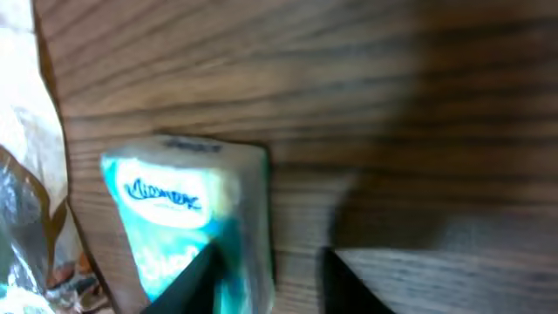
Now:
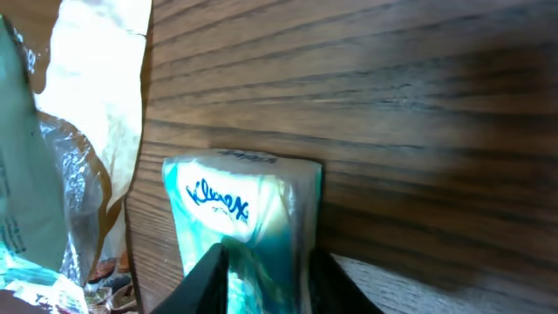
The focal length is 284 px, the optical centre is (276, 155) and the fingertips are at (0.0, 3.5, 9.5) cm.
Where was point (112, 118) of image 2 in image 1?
[26, 122]
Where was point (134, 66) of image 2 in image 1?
[30, 66]
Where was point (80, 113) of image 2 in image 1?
out of view
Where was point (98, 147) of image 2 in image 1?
[19, 155]
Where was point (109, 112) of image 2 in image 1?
[21, 116]
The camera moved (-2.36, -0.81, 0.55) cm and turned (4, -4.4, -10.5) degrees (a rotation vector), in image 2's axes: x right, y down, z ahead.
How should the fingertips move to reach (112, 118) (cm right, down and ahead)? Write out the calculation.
Same point in image 1: (26, 122)
Lens distortion: small
Corrected for the turn = (26, 122) rotated by (-4, 4.4, 10.5) degrees = (72, 103)
Parallax in x = 72 - 112 = -40 px
Pixels from centre = 72 - 276 = -204 px
Depth = (focal length * move right - pixels from centre * move ahead) / parallax = (284 * (-2.36) - (-204) * 0.55) / (-40) = (-670.24 - (-112.2)) / (-40) = -558.04 / (-40) = 14.0 cm
Right of the camera = (x - centre x) * depth / focal length = (112 - 276) * 14.0 / 284 = -8.1 cm
Down from the camera = (y - centre y) * depth / focal length = (118 - 155) * 14.0 / 284 = -1.8 cm
Offset = (right, down, depth) - fingertips = (-8.1, -1.8, 14.0) - (0.0, 3.5, 9.5) = (-8.1, -5.3, 4.5) cm
If I closed now, would that point be between the fingertips? no
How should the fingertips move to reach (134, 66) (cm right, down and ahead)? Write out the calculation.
Same point in image 1: (30, 66)
Lens distortion: small
Corrected for the turn = (30, 66) rotated by (-4, 4.4, 10.5) degrees = (87, 54)
Parallax in x = 87 - 134 = -47 px
Pixels from centre = 87 - 276 = -189 px
Depth = (focal length * move right - pixels from centre * move ahead) / parallax = (284 * (-2.36) - (-189) * 0.55) / (-47) = (-670.24 - (-103.95)) / (-47) = -566.29 / (-47) = 12.0 cm
Right of the camera = (x - centre x) * depth / focal length = (134 - 276) * 12.0 / 284 = -6.0 cm
Down from the camera = (y - centre y) * depth / focal length = (66 - 155) * 12.0 / 284 = -3.8 cm
Offset = (right, down, depth) - fingertips = (-6.0, -3.8, 12.0) - (0.0, 3.5, 9.5) = (-6.0, -7.3, 2.5) cm
If I closed now, would that point be between the fingertips? no
